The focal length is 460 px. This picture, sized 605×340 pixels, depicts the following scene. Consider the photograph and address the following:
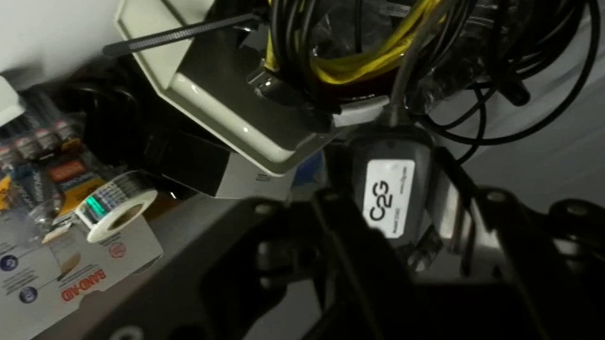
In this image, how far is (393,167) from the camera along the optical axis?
15.2cm

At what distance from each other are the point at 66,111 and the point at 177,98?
133 millimetres

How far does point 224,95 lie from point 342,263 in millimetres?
209

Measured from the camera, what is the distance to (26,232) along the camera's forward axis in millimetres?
386

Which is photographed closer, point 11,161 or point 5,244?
point 11,161

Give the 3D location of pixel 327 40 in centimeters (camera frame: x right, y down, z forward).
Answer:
(1.8, -9.3, 32.6)

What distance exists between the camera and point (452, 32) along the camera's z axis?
287mm

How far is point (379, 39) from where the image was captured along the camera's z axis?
34.9cm

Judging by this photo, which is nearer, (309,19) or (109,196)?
(309,19)

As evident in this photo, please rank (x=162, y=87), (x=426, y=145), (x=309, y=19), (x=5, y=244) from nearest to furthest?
(x=426, y=145) < (x=309, y=19) < (x=162, y=87) < (x=5, y=244)

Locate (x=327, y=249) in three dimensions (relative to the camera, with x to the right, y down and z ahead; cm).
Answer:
(0.6, 1.8, 10.7)

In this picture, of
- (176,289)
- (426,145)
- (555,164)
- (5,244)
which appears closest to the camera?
(176,289)

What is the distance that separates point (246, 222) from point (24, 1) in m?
0.246

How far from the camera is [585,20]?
35.8 cm

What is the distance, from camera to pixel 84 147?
0.366 meters

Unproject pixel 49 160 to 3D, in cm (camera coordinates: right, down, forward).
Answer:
(-18.9, -0.7, 34.7)

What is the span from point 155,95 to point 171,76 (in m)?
0.103

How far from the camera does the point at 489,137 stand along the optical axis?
46.6cm

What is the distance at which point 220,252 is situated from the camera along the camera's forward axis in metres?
0.101

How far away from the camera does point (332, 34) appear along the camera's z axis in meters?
0.323

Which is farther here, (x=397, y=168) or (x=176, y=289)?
(x=397, y=168)

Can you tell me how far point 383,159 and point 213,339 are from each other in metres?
0.085
